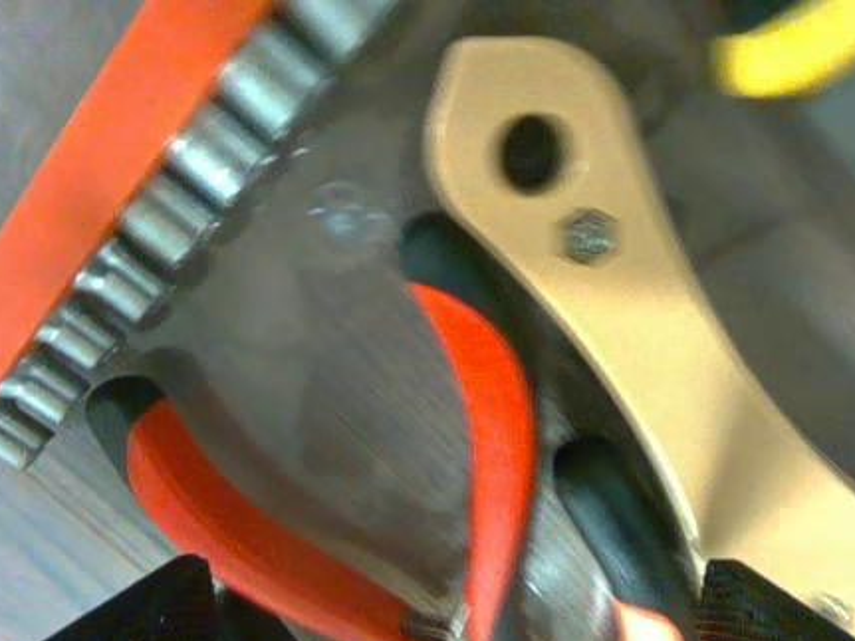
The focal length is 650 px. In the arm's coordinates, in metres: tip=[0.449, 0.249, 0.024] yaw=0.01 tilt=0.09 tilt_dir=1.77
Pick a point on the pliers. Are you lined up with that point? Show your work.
Pliers: pixel (274, 568)
Going straight down, the gripper lands at: (459, 490)
Error right in the image: about -0.032 m
Error up in the image: about -0.008 m
Image right, in the arm's axes = (cos(yaw), sin(yaw)) = (cos(0.01), sin(0.01)) = (1.000, 0.010)
Image up, in the arm's axes = (-sin(yaw), cos(yaw)) = (-0.010, 1.000)
Move = error right * image right + error up * image up = -0.032 * (1.000, 0.010) + (-0.008) * (-0.010, 1.000) = (-0.032, -0.008) m
Goal = tip + move = (0.449, 0.249) + (-0.032, -0.008) = (0.417, 0.241) m
Distance to move = sqrt((-0.032)^2 + (-0.008)^2) = 0.033 m
Lined up (within 0.02 m)? 0.033 >= 0.02, so no
